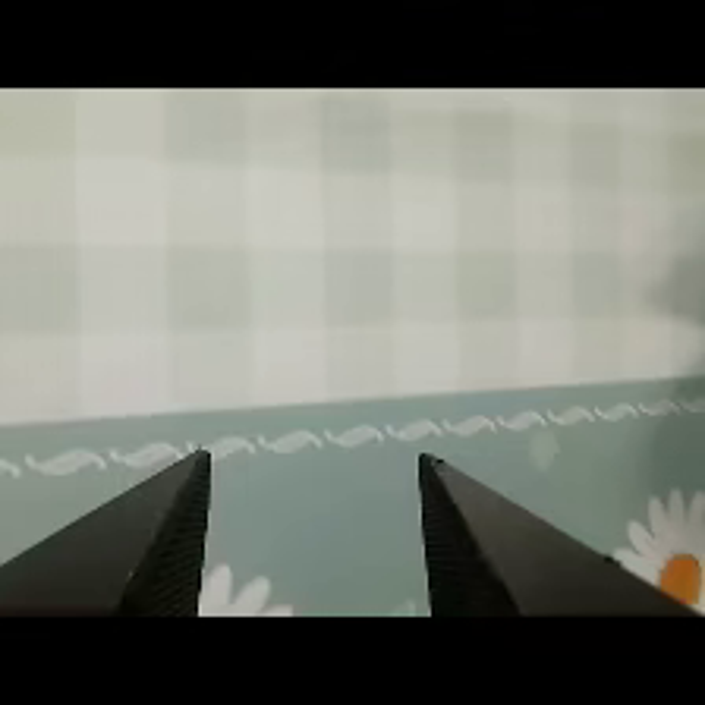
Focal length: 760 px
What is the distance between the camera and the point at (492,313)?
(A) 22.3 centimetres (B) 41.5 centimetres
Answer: (B)
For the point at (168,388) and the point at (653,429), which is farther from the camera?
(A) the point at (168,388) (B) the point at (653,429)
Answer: (B)
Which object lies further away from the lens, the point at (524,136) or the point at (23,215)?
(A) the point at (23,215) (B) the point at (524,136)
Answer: (B)
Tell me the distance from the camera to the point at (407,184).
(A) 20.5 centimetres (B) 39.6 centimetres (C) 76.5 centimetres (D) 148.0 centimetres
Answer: (B)
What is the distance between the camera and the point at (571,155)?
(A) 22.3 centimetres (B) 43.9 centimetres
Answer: (B)
